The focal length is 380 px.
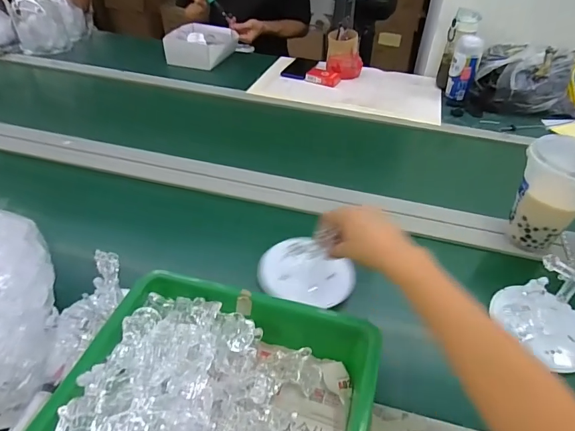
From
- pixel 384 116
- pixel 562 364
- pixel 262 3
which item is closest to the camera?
pixel 562 364

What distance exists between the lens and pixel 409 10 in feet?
8.058

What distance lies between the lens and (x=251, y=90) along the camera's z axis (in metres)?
1.043

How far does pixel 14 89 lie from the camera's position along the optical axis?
1.196 metres

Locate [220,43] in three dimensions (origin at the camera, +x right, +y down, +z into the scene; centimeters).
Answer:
(-19.0, -49.8, 112.2)

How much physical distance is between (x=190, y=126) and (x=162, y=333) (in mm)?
1261

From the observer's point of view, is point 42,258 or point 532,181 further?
point 532,181

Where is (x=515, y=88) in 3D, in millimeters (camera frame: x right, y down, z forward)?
(576, -321, 925)

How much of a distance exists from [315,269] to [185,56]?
0.846m

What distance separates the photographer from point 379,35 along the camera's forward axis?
8.489ft

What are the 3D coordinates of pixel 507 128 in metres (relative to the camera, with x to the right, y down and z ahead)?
(0.538, -0.213, 0.897)

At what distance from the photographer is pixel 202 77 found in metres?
1.136

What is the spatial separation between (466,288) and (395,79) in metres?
0.705

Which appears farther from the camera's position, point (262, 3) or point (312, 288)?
point (262, 3)

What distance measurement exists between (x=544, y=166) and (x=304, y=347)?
41.3 cm

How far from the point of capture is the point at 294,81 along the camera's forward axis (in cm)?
108.1

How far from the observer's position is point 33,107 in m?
1.241

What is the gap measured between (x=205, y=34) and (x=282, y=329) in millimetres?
996

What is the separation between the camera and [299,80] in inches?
42.60

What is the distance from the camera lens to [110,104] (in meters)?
1.386

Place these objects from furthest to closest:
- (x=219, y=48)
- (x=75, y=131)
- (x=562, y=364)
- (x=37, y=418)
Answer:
1. (x=75, y=131)
2. (x=219, y=48)
3. (x=562, y=364)
4. (x=37, y=418)

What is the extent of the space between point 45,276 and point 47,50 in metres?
0.942

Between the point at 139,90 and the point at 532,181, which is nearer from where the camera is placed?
the point at 532,181
